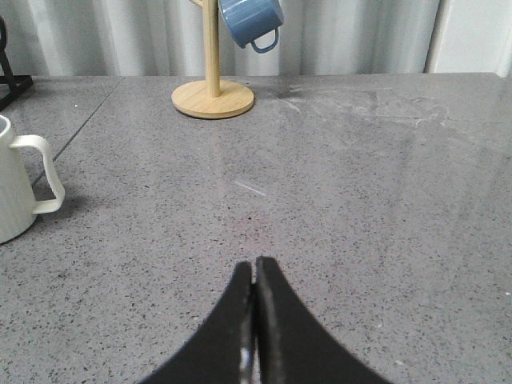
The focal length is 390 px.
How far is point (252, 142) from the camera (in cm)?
50.8
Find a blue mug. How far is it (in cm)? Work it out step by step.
Pixel: (250, 19)
Edge pixels: (227, 26), (278, 26)
Size in pixels = 278 − 227 = 51 px
Actual size ≈ 7.1 cm
Distance = focal length × actual size / size in pixels = 390 × 7.1 / 51 = 54.3 cm
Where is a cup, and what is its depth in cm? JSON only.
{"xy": [20, 208], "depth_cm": 35.3}
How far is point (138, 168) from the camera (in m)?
0.457
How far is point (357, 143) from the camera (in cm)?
50.6
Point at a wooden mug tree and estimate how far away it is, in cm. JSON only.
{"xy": [212, 98], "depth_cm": 59.9}
